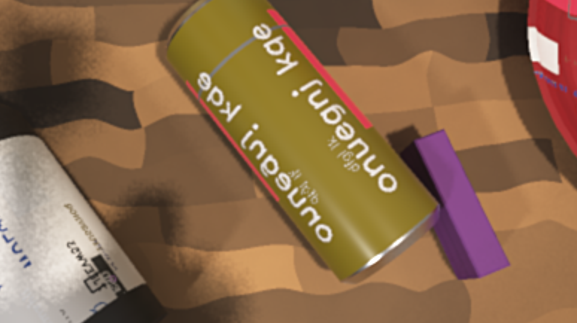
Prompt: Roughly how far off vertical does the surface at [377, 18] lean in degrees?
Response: 90°

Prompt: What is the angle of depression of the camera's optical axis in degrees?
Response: 77°

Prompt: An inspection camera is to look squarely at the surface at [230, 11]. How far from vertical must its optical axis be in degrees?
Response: 8°

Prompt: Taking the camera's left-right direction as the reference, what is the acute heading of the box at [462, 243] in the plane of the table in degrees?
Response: 68°

